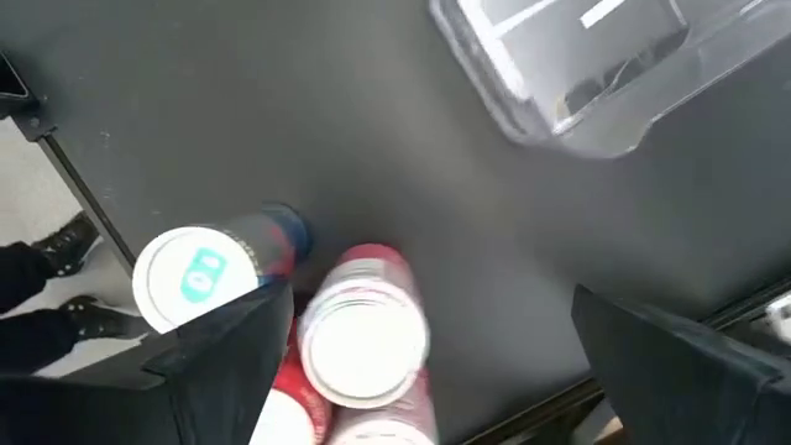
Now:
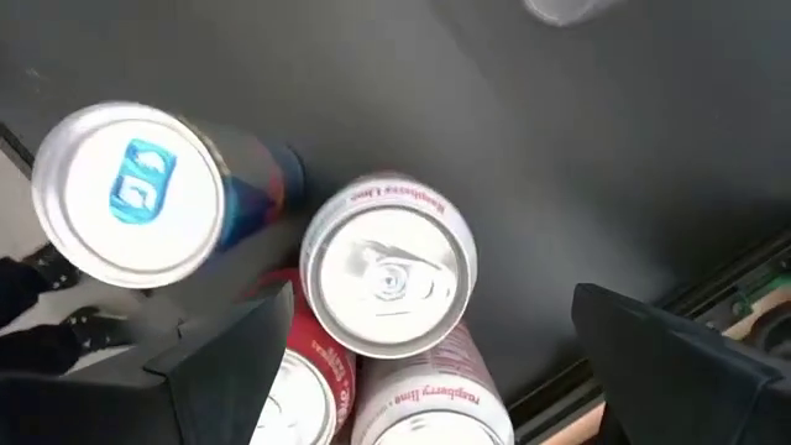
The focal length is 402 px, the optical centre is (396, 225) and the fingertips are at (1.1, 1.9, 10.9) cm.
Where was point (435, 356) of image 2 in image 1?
[391, 406]
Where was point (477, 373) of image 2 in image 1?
[423, 422]
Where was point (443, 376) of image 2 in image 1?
[394, 423]
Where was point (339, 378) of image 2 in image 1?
[317, 416]
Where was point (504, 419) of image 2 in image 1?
out of view
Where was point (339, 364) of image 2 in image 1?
[319, 406]
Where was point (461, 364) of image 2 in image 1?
[411, 413]
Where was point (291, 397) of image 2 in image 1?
[281, 425]
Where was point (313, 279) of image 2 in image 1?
[306, 347]
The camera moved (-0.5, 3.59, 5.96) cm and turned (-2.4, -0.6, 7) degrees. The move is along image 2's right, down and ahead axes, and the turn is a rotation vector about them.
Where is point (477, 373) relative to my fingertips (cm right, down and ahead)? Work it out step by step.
Same point in image 1: (423, 422)
Lens distortion: small
With the camera's turn undone = (423, 422) rotated by (2.4, 0.6, -7) degrees = (449, 397)
Shift in x = 449 - 477 = -28 px
Pixels from centre = 449 - 396 = 53 px
Depth = (focal length · move right - pixels from centre · move ahead) / shift = (402 · (-0.5) - 53 · 5.96) / (-28) = (-201 - 315.88) / (-28) = -516.88 / (-28) = 18.5 cm
Right of the camera = (x - centre x) · depth / focal length = (477 - 396) · 18.5 / 402 = 3.7 cm
Down from the camera = (y - centre y) · depth / focal length = (373 - 225) · 18.5 / 402 = 6.8 cm
From the fingertips = (right, down, depth) - fingertips = (3.7, 6.8, 18.5) - (1.1, 1.9, 10.9) = (2.6, 4.9, 7.6) cm
Would the fingertips close on that exact spot? no
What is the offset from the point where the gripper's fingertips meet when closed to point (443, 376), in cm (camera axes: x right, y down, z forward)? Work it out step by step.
Same point in image 1: (394, 423)
Lens distortion: small
With the camera's turn undone = (394, 423) rotated by (2.4, 0.6, -7) degrees = (421, 401)
Shift in y = 401 - 376 = 25 px
Pixels from centre = 401 - 225 = 176 px
Depth = (focal length · move down - pixels from centre · move ahead) / shift = (402 · 3.59 - 176 · 5.96) / 25 = (1443.18 - 1048.96) / 25 = 394.22 / 25 = 15.8 cm
Right of the camera = (x - centre x) · depth / focal length = (443 - 396) · 15.8 / 402 = 1.8 cm
Down from the camera = (y - centre y) · depth / focal length = (376 - 225) · 15.8 / 402 = 5.9 cm
From the fingertips = (right, down, depth) - fingertips = (1.8, 5.9, 15.8) - (1.1, 1.9, 10.9) = (0.7, 4.0, 4.9) cm
Would the fingertips close on that exact spot? no
